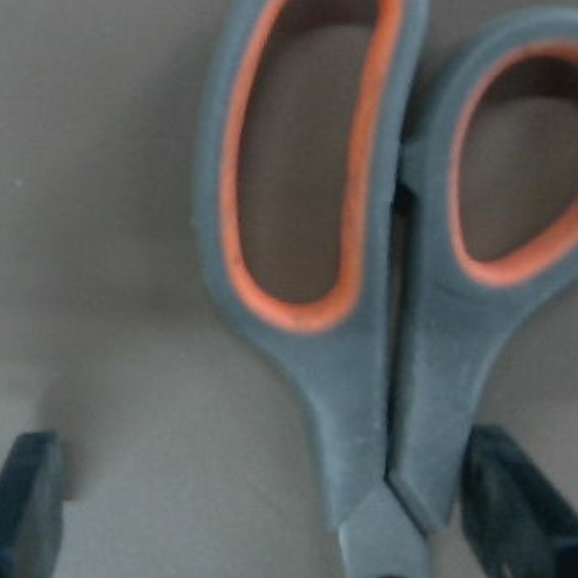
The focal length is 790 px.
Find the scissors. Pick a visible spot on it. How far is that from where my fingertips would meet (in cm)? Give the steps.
Where the fingertips would meet: at (256, 459), depth ≈ 16.0 cm
Scissors: at (360, 367), depth ≈ 14.0 cm
Forward = object depth − fingertip depth = 14.0 − 16.0 = -2.0 cm
Right of the fingertips ≈ 1.7 cm
Down from the fingertips ≈ -2.4 cm
Distance = √(forward² + right² + down²) = √((-2.0)² + 1.7² + (-2.4)²) = 3.6 cm
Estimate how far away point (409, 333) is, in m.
0.14
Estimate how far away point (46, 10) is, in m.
0.14
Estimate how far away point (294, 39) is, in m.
0.14
